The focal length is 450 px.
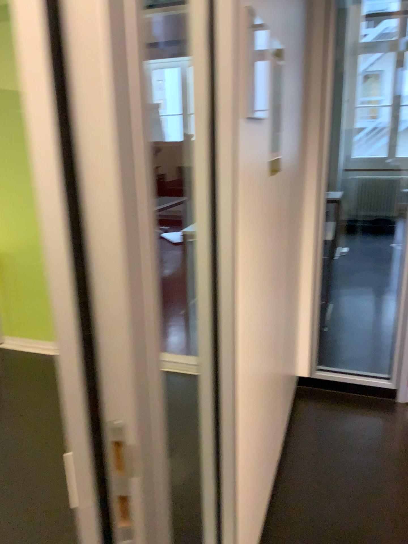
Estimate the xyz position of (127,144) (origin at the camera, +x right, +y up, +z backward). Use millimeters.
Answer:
(-79, 126, -469)

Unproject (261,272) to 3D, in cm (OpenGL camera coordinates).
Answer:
(19, -2, -148)

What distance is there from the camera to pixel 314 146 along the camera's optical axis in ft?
7.82

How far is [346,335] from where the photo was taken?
348 cm

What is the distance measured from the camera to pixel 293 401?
2.63 meters

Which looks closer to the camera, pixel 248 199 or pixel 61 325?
pixel 61 325

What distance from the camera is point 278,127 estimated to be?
165cm

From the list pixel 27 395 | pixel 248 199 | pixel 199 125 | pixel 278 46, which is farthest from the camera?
pixel 27 395

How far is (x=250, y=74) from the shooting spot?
3.09ft

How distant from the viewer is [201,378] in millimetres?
1013

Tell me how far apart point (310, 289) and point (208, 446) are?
165cm

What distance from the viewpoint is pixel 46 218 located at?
1.63 feet

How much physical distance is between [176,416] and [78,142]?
73.0 inches

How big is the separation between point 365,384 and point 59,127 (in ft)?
8.38

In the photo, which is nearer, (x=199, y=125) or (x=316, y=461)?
(x=199, y=125)

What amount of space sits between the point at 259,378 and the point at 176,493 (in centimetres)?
67

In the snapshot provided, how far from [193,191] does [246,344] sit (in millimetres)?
498

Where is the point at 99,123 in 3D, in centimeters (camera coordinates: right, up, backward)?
(-11, 15, -47)

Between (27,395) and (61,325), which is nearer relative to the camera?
(61,325)

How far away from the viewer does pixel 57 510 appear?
6.04ft

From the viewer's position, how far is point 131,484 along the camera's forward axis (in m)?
0.63

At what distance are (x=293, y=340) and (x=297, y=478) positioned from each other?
0.82 metres

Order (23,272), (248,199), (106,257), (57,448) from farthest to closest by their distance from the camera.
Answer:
(23,272), (57,448), (248,199), (106,257)
